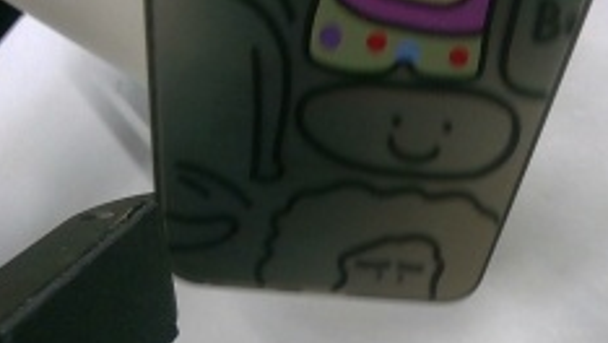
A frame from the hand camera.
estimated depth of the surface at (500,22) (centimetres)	10.5
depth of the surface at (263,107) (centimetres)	11.9
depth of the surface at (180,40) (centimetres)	11.3
